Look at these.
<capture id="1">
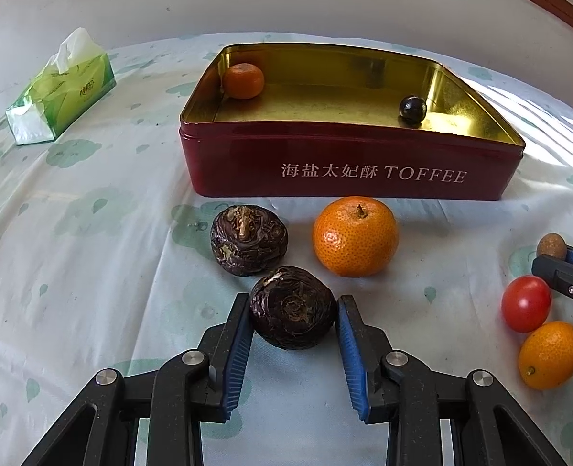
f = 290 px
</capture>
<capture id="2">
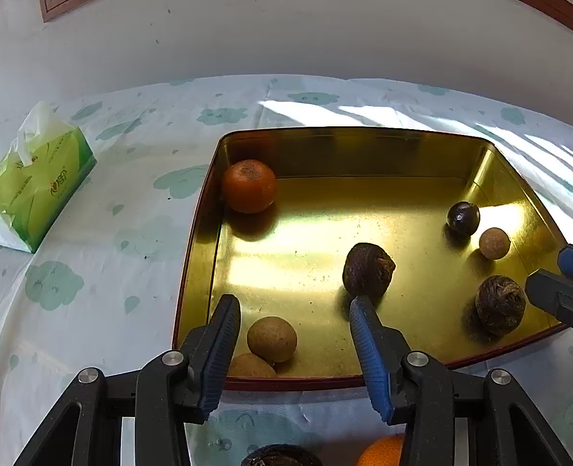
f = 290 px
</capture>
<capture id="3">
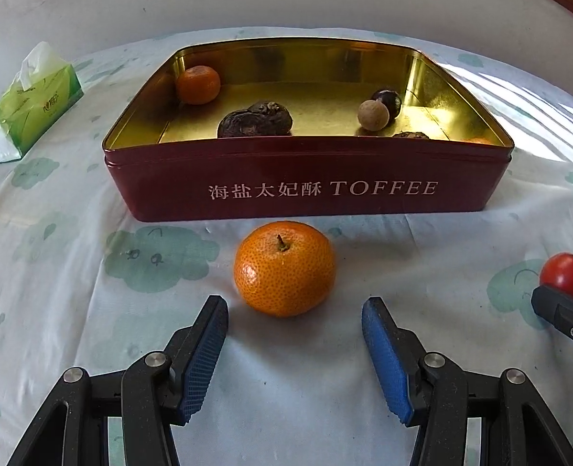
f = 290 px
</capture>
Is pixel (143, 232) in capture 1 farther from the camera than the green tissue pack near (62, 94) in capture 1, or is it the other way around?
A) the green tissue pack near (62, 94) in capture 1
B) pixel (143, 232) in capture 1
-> A)
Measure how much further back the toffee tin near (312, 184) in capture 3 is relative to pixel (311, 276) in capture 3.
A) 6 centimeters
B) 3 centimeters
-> B)
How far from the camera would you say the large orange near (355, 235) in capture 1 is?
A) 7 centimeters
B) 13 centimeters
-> B)
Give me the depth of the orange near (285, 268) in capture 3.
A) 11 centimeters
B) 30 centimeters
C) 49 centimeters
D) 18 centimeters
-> A)
